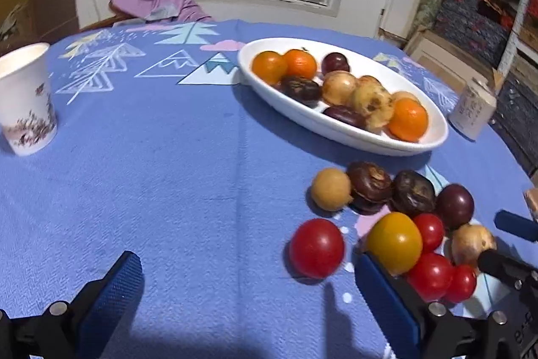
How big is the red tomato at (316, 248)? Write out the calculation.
True size ≈ 3.1 cm
Opposite edges: (301, 273), (333, 223)
Apparent size = √((333 - 301)² + (273 - 223)²) = 59 px
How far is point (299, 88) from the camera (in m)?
0.228
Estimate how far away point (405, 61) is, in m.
0.481
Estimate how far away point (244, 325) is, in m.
0.115
